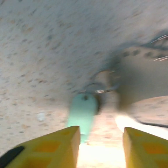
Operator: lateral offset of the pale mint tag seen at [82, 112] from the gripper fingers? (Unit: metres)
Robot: 0.017 metres left.
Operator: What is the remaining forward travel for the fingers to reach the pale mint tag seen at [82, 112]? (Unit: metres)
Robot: 0.030 metres.
